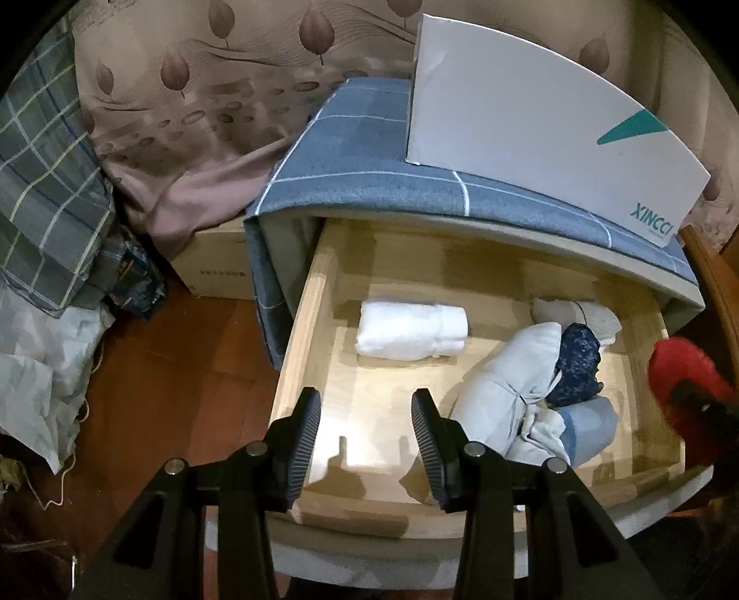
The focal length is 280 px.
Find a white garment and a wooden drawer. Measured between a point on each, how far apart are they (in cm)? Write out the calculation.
White garment: pixel (393, 330), depth ≈ 22.1 cm
Wooden drawer: pixel (365, 482), depth ≈ 20.4 cm
Gap in the image plane ≈ 12.6 cm
Depth gap = 22.1 − 20.4 = 1.7 cm
Straight-line distance = √(gap in the image plane² + depth gap²) = √(12.6² + 1.7²) = 12.7 cm
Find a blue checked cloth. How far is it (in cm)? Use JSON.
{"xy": [347, 161], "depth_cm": 18.0}
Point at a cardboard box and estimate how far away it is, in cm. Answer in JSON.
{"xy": [214, 263], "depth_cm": 53.5}
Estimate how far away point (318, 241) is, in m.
0.246
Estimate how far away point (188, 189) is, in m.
0.460
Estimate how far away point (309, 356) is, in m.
0.187
